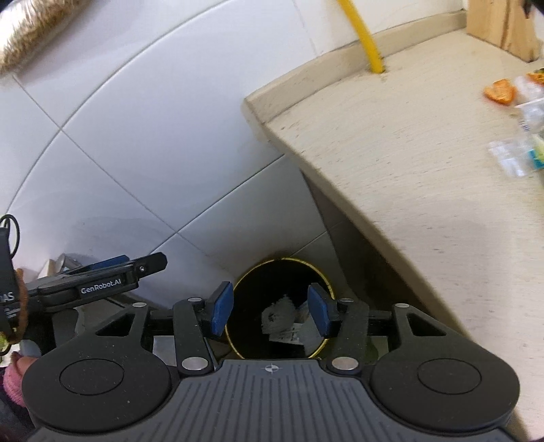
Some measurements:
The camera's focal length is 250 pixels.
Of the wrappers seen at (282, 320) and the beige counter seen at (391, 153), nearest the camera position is the beige counter.
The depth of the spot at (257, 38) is 9.7 inches.
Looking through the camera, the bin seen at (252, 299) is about 22.8 inches away.
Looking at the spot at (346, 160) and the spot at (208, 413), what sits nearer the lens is the spot at (208, 413).
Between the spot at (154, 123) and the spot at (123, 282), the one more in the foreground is the spot at (123, 282).
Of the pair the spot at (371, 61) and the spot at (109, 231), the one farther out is the spot at (109, 231).
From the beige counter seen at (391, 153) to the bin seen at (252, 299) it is 18.2 inches.
